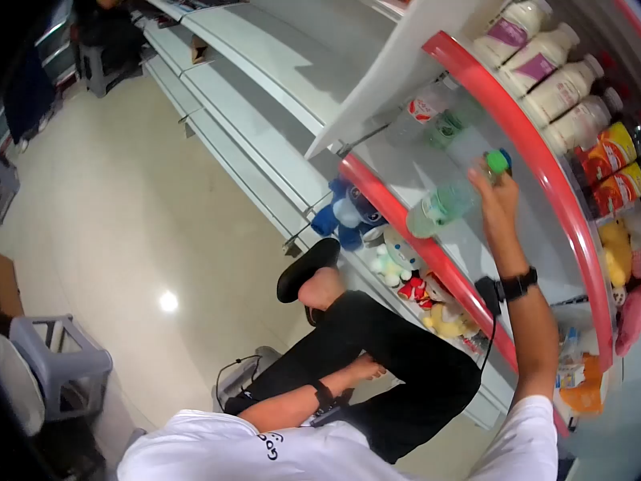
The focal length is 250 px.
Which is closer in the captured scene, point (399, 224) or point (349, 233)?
point (399, 224)

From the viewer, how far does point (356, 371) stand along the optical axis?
1.553ft

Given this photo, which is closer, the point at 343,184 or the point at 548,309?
the point at 548,309

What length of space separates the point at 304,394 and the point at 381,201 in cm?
42.5

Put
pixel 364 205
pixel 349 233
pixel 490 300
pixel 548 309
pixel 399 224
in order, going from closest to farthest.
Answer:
pixel 548 309 < pixel 490 300 < pixel 399 224 < pixel 364 205 < pixel 349 233

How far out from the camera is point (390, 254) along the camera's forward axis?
0.683 m

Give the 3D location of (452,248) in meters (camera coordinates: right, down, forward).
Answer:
(0.289, 0.017, 0.488)

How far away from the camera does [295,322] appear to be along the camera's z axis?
104.4cm

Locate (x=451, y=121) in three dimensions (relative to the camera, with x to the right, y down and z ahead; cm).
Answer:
(32.1, -30.4, 50.3)

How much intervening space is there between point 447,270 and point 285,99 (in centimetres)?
54.0

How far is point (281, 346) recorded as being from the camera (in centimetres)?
98.7

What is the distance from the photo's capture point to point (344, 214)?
69.4cm

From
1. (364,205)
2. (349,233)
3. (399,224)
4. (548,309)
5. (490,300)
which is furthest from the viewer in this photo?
(349,233)

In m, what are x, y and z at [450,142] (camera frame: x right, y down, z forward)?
(0.359, -0.279, 0.582)

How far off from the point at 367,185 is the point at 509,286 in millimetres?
349

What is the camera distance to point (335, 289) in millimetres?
575

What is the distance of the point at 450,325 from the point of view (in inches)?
26.05

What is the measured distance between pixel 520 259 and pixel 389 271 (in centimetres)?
46.3

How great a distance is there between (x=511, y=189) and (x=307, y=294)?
46.6cm

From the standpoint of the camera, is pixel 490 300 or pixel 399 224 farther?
pixel 399 224

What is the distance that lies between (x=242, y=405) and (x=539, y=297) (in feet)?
1.877

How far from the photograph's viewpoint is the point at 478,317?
0.505 metres

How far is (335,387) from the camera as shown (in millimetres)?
443
